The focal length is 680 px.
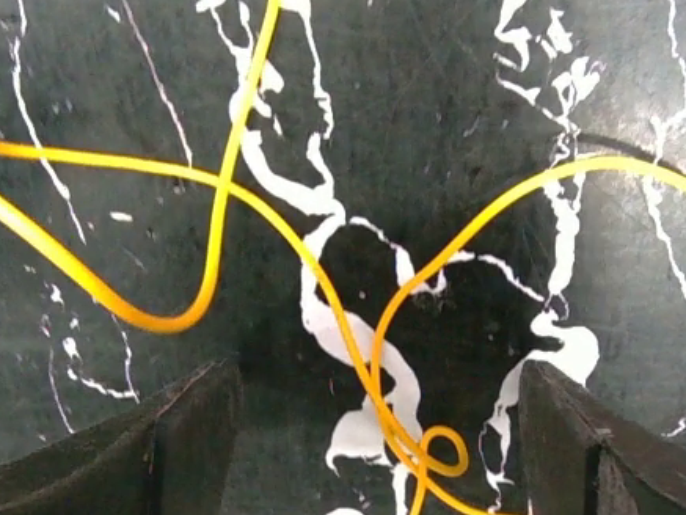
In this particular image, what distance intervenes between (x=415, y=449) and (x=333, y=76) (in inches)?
3.42

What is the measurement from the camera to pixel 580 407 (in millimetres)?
106

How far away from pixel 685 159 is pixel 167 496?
0.357ft

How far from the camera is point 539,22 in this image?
0.392ft

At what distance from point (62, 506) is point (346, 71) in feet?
0.284

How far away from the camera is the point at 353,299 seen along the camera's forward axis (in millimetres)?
146

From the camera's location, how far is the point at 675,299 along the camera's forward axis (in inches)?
5.33

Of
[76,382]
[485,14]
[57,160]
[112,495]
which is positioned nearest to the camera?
[112,495]

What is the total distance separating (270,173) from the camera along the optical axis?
5.42 inches

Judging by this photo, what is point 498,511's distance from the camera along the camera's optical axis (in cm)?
16.3

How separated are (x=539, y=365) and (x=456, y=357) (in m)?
0.020

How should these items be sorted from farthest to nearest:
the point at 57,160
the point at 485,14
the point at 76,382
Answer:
the point at 76,382 > the point at 57,160 > the point at 485,14

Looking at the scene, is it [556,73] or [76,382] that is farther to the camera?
[76,382]

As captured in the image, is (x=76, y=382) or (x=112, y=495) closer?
(x=112, y=495)

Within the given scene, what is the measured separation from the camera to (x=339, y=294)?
0.478 ft

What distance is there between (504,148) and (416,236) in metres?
0.025

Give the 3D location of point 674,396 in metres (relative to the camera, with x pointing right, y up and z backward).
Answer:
(0.074, -0.031, -0.144)

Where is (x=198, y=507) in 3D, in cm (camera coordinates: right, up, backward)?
(-2.5, -4.4, -12.0)

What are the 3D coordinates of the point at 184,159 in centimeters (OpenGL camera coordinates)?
(-3.1, 1.9, -13.9)

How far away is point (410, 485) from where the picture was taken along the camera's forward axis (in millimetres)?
164

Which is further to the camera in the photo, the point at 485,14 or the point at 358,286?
the point at 358,286

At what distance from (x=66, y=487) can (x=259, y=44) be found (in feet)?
0.272

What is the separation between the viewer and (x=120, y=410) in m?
0.166
